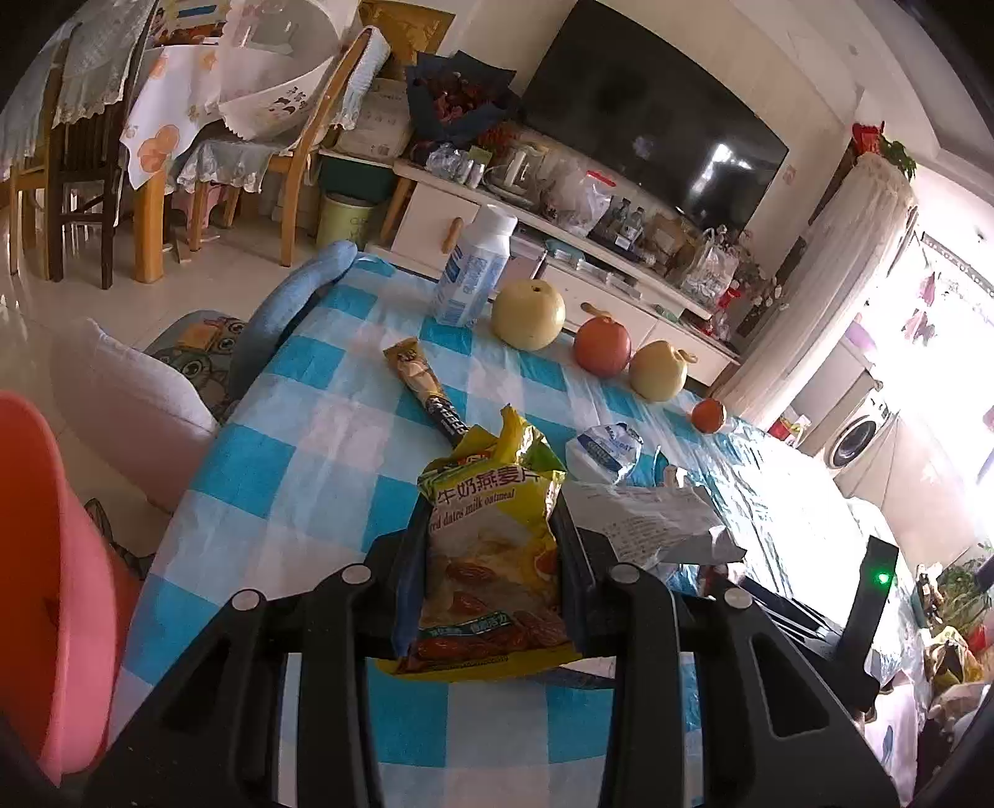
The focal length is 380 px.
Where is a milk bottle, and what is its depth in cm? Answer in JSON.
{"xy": [476, 266], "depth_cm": 36.3}
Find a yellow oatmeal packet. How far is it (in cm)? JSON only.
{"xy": [491, 560], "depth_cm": 9.1}
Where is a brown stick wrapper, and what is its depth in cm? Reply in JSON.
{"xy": [423, 378], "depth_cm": 30.2}
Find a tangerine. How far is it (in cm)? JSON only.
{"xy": [709, 416], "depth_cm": 48.6}
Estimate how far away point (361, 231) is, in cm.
131.5
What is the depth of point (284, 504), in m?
0.189
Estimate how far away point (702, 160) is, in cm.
125.6
